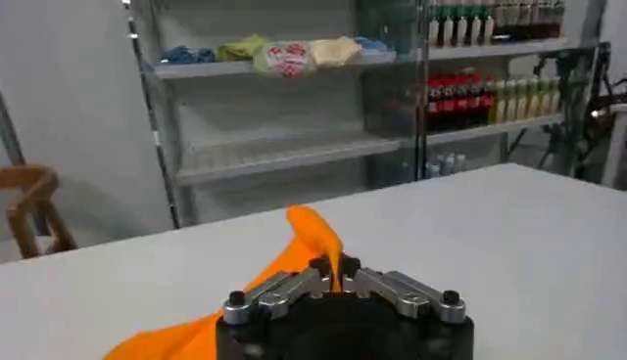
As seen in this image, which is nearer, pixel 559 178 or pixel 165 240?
pixel 165 240

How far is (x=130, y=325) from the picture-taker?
35.3cm

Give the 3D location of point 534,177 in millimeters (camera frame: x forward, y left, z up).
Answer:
(687, -471, 14)

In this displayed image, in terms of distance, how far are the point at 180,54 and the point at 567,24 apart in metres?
2.672

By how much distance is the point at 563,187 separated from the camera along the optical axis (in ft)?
2.070

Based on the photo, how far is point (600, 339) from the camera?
11.46 inches

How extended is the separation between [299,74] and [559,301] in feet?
3.423

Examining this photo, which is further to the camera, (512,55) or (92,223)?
(512,55)

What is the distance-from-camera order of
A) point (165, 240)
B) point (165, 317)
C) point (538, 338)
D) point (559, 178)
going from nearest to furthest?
point (538, 338) → point (165, 317) → point (165, 240) → point (559, 178)

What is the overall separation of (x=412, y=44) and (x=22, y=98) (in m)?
1.673

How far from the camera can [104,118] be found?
4.947 ft

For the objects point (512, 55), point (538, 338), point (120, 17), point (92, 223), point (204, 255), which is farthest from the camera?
point (512, 55)

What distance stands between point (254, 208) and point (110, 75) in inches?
35.32

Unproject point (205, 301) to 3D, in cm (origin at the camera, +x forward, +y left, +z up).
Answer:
(38.3, 13.0, -14.0)

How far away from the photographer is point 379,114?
153.7 centimetres

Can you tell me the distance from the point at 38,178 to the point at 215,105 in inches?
30.30

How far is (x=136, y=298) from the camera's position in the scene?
0.397 meters

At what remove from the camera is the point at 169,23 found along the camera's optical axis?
4.402 ft

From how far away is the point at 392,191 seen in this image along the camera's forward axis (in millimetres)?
673

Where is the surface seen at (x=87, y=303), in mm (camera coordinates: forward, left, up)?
(394, 279, -147)

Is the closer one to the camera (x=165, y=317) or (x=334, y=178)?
(x=165, y=317)

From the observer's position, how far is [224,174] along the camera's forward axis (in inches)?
46.89

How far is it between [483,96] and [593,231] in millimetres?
1189
